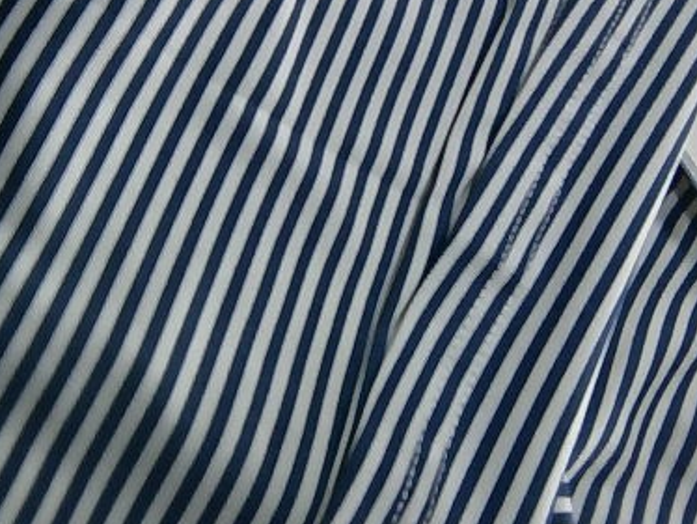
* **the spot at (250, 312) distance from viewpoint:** 18.7 centimeters
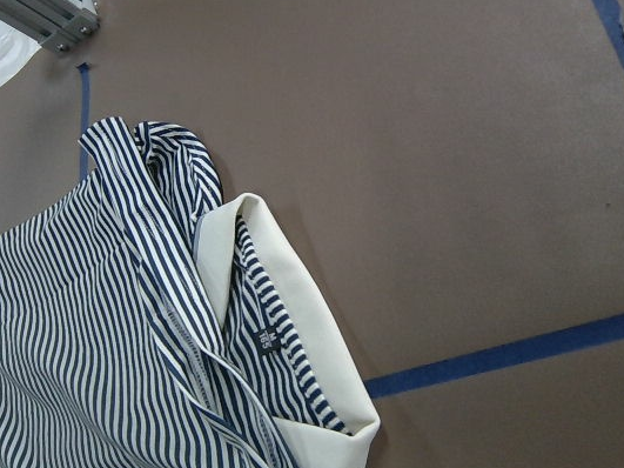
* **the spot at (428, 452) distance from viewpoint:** 25.4 centimeters
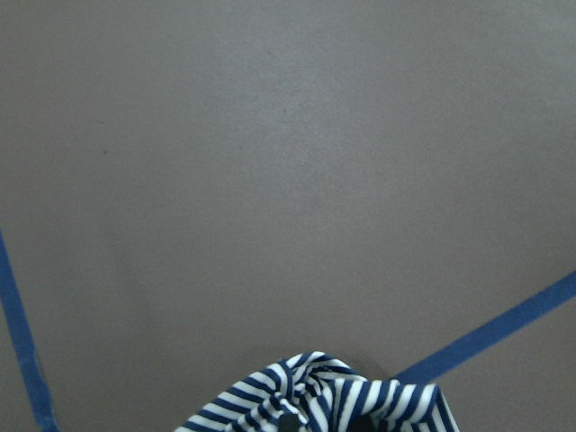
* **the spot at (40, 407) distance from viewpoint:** 19.8 centimeters
